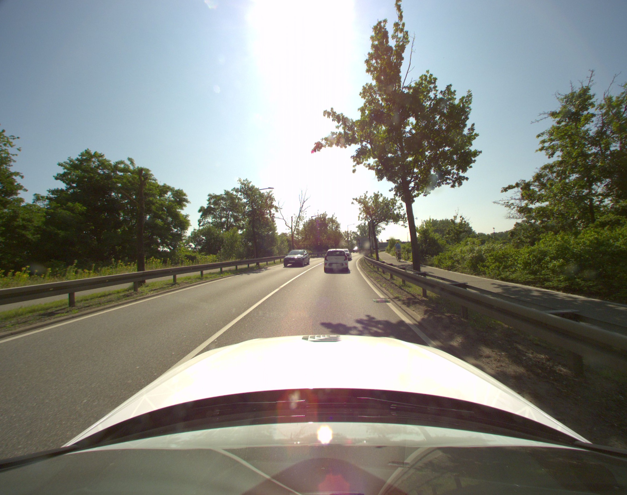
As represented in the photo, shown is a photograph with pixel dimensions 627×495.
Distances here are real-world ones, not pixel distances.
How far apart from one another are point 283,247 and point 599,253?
39.6 meters

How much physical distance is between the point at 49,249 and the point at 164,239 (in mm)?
8003

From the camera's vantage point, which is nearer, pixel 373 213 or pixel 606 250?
pixel 606 250

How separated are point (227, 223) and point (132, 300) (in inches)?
1639

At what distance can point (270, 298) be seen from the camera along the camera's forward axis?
23.6 feet

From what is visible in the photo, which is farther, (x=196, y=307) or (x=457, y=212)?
(x=457, y=212)

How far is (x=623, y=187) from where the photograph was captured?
266 inches

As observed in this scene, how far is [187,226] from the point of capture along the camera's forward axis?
29.6 m

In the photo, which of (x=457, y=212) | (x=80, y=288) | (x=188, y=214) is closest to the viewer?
(x=80, y=288)

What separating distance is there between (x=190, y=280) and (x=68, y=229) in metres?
16.3

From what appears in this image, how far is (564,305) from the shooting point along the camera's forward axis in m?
4.97

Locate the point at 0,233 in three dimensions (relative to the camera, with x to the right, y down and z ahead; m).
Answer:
(-18.64, -0.71, 13.77)

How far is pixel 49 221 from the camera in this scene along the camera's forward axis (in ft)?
61.2

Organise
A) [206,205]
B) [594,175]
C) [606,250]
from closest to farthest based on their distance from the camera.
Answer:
1. [606,250]
2. [594,175]
3. [206,205]

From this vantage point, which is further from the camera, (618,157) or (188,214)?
(188,214)

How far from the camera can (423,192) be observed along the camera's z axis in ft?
33.5

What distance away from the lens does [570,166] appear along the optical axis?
27.1ft

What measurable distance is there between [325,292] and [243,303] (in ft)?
8.94

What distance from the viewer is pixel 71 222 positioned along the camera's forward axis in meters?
18.5

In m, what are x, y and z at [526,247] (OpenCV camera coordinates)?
(7.16, 0.04, 8.06)

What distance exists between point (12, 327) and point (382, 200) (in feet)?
60.9

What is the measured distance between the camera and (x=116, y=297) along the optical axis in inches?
283

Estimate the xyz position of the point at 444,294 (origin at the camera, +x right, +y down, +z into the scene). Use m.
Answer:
(2.44, 0.92, 4.55)
